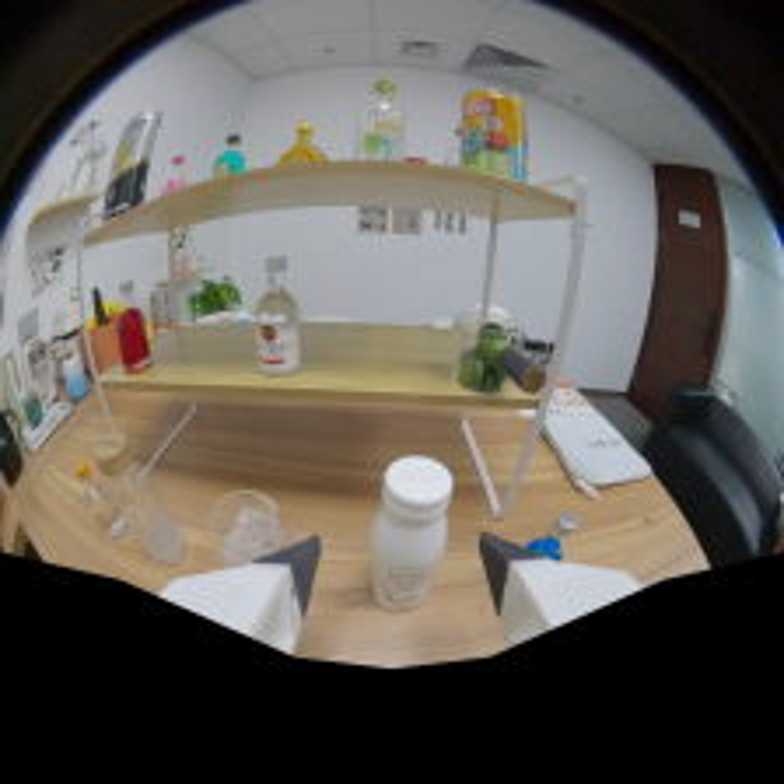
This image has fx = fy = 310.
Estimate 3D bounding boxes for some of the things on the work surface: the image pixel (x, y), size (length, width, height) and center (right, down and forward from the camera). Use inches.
1. white plastic bottle: [411, 530]; [1.7, 1.6, 6.1]; [0.3, 4.7, 7.6] in

